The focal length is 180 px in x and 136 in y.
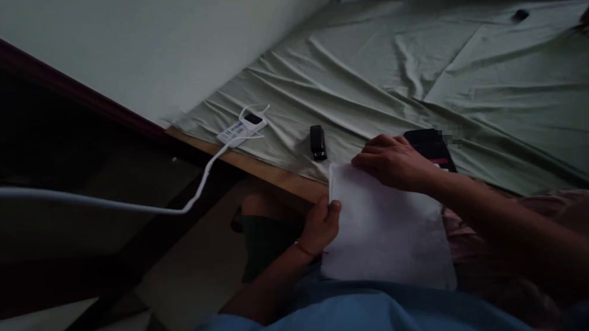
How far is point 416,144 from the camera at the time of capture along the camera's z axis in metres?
0.414

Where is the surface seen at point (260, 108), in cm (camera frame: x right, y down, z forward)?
(-10.4, -23.6, 63.7)

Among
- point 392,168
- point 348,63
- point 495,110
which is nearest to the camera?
point 392,168

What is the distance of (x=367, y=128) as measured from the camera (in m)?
0.481

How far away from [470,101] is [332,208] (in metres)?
0.512

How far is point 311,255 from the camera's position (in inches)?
11.36

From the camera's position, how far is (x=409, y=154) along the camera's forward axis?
0.256 metres

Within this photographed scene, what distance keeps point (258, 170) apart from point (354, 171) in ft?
0.888

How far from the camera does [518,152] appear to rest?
13.34 inches

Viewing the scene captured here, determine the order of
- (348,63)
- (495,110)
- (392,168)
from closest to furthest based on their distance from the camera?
(392,168)
(495,110)
(348,63)

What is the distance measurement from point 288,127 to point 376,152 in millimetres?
333

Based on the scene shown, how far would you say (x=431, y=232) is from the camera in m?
0.290

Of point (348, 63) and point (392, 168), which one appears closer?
point (392, 168)

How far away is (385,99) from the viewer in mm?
522

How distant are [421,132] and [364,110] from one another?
6.95 inches

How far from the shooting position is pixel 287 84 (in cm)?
66.9

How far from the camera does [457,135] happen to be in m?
0.380

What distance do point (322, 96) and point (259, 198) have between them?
0.455 meters

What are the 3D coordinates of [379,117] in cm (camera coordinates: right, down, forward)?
(23.0, -16.9, 49.6)

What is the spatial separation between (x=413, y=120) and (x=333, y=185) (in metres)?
0.338

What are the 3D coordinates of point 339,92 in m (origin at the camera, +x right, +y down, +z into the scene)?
(0.139, -0.288, 0.584)
